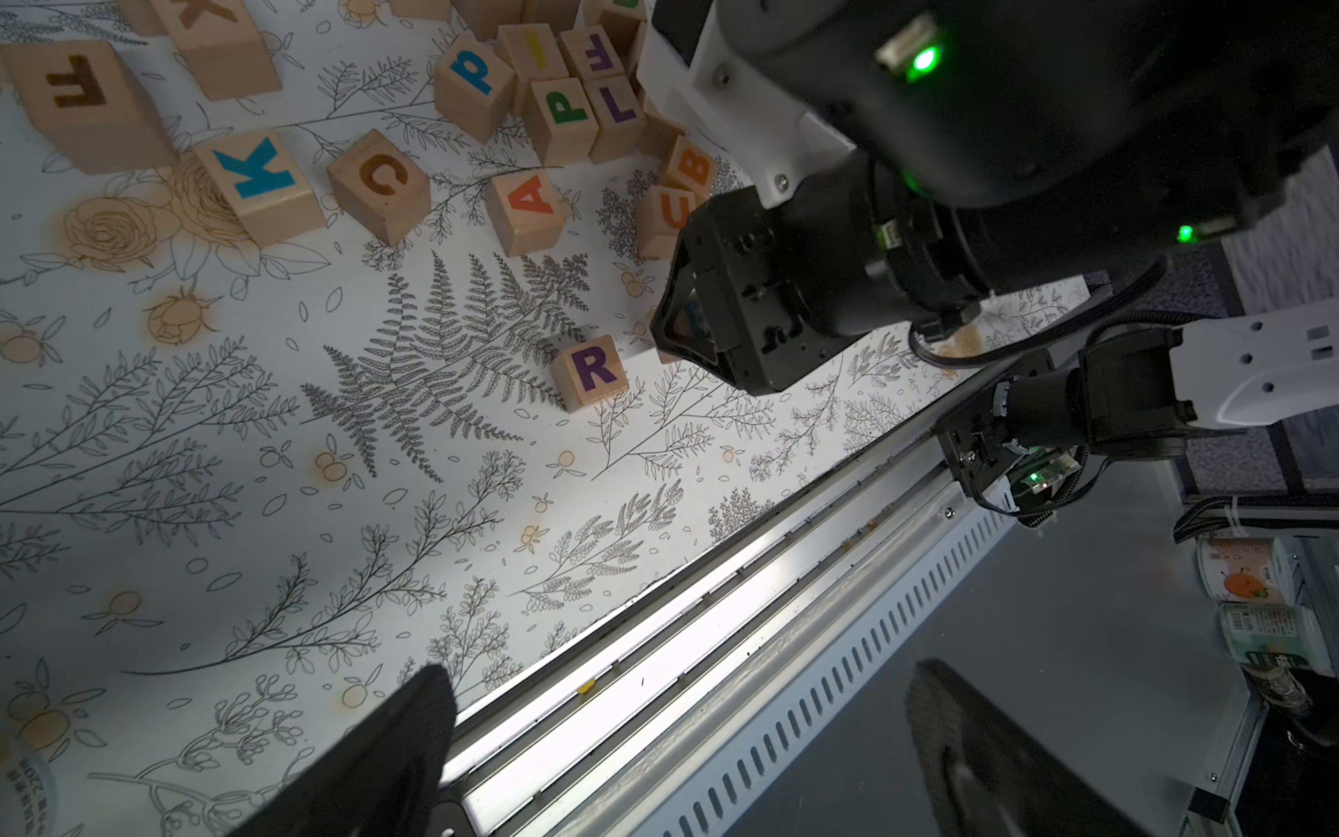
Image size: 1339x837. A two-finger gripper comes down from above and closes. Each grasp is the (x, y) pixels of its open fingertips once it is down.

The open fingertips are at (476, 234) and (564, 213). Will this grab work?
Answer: Yes

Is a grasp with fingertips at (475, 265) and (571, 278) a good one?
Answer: No

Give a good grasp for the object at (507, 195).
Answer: [[490, 157], [554, 289]]

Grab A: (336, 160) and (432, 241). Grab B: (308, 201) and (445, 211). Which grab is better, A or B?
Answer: A

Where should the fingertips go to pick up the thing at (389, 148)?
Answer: [[336, 145], [439, 246]]

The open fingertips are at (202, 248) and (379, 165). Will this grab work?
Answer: No

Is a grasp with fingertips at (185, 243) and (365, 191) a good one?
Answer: No

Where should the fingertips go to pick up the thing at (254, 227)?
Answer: [[222, 131], [315, 269]]

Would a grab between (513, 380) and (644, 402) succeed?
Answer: Yes

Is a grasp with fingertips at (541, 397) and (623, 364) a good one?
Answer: Yes

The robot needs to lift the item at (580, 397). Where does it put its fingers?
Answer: [[519, 402], [633, 342]]

